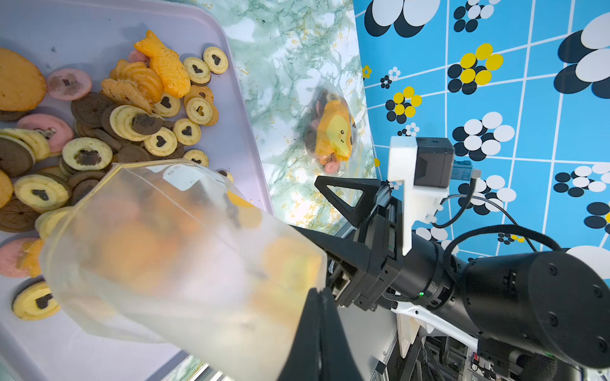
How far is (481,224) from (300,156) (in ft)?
1.717

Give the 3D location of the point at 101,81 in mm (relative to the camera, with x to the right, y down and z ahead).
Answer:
(-210, -90, 209)

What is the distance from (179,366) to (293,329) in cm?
27.9

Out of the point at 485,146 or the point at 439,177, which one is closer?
the point at 439,177

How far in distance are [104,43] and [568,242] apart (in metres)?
0.850

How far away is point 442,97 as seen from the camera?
1.704ft

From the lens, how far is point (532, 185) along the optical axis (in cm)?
47.2

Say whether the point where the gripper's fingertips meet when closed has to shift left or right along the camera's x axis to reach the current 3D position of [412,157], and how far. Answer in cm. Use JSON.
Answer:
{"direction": "right", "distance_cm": 7.3}

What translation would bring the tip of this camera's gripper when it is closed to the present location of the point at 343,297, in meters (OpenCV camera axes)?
(0.022, 0.036, 0.070)

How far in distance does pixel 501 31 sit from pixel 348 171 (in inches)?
15.47

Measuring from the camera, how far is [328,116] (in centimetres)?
41.1

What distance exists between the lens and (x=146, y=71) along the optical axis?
0.691ft

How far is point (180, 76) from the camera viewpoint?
23.6cm

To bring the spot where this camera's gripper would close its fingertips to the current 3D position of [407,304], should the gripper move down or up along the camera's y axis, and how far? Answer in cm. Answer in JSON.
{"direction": "down", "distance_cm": 5.9}

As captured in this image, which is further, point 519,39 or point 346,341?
point 519,39

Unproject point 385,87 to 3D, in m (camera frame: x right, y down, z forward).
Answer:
(0.195, -0.239, 0.596)

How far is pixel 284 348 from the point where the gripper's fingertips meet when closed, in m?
0.028

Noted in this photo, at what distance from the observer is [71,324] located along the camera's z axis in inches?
8.11

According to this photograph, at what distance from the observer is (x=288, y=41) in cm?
37.7

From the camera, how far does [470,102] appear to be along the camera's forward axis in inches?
19.16

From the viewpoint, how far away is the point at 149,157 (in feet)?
0.743

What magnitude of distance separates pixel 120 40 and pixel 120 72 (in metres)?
0.040

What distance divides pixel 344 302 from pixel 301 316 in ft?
0.345

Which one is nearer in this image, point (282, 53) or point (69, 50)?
point (69, 50)

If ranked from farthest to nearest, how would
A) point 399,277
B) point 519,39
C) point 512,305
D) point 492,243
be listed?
point 492,243, point 519,39, point 399,277, point 512,305

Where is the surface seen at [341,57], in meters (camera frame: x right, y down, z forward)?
(0.059, -0.258, 0.486)

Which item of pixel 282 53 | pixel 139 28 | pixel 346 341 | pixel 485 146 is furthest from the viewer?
pixel 485 146
